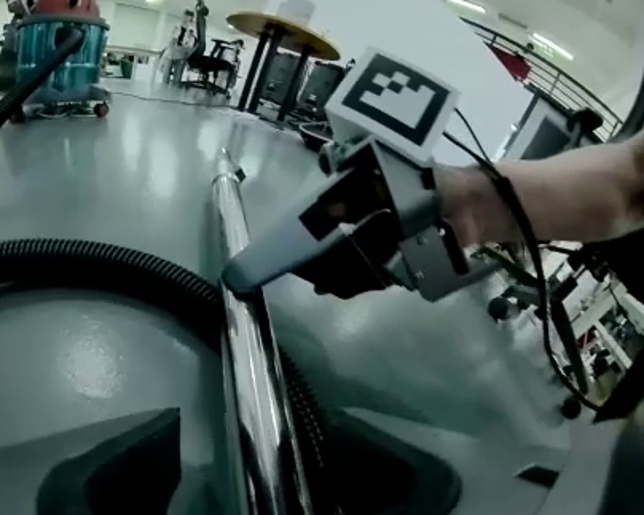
Guess how far point column 458, row 377 is from the lens. No need to be exact.
Answer: 329 mm
From where this photo was taken, how far away is point column 150, row 357? No need to be exact.
Answer: 140 mm
From where this photo was taken, how far away is point column 373, row 142? No need to be exact.
Answer: 150 mm
